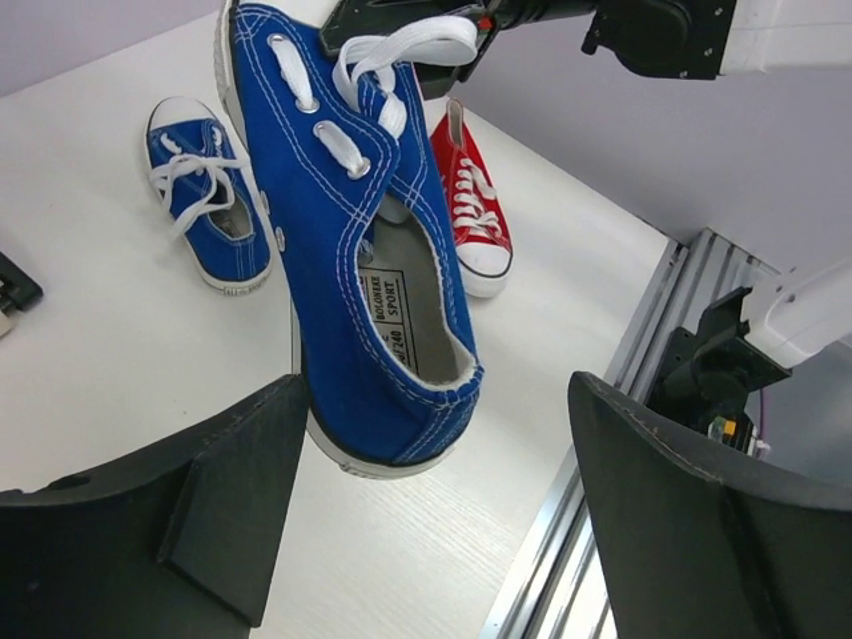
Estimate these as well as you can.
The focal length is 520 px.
To pass between the red shoe near (x=483, y=240) and the blue shoe near (x=200, y=180) without going around either, which side of the blue shoe near (x=200, y=180) should the fingers skim past, left or right?
=> Right
Which way, right or left in the camera's view, would the blue shoe near (x=200, y=180) move if kicked on the side turned away from the red shoe near (x=483, y=240)?
=> Right
